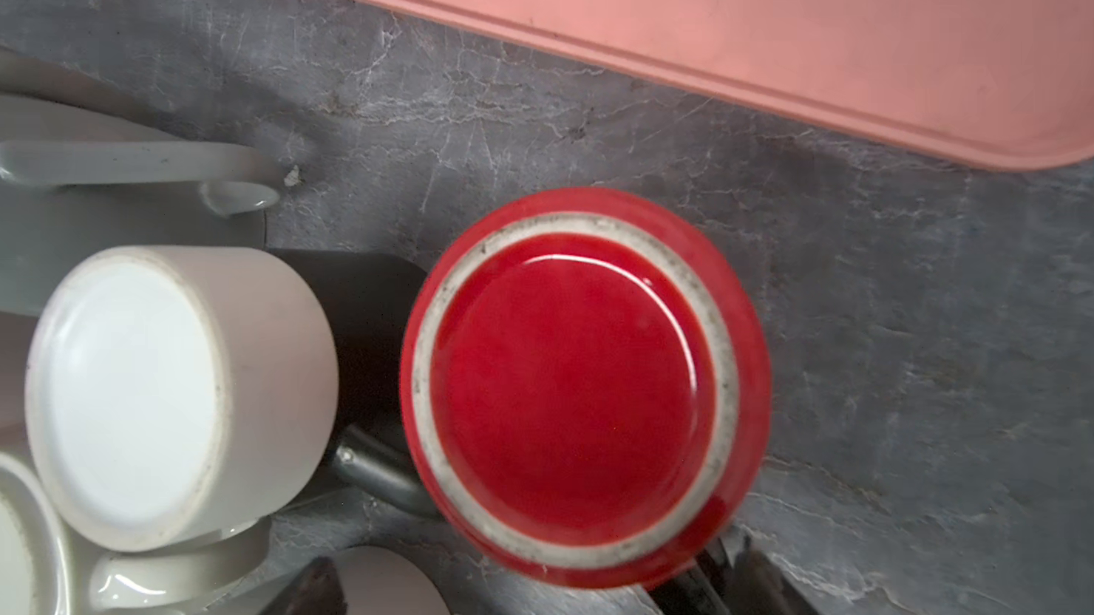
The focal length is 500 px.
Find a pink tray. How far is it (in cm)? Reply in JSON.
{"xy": [979, 21], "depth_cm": 15.5}
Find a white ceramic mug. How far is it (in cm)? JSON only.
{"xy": [27, 607], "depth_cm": 15.6}
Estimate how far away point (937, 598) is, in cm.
15.5
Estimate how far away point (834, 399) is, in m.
0.17
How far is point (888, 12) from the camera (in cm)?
16.2
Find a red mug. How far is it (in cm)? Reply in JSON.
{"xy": [584, 367], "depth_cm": 10.0}
